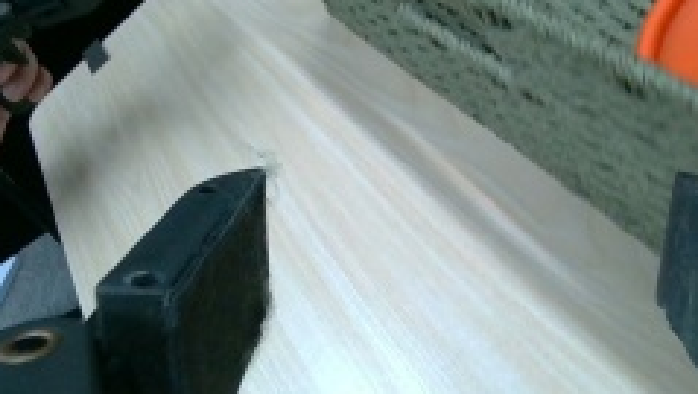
| line length pixel x=427, y=7 to pixel x=413, y=91 (cm) | 11.4 |
| pixel x=121, y=202 depth value (cm) | 46.0 |
| front-most of pixel x=413, y=91, pixel x=521, y=164 | pixel x=521, y=164 |
| pixel x=182, y=159 to pixel x=121, y=202 dist (cm) | 5.7 |
| depth to pixel x=427, y=7 (cm) | 24.2 |
| pixel x=521, y=164–pixel x=643, y=161 distance (cm) | 11.5 |
| pixel x=643, y=161 z distance from camera (cm) | 17.9 |
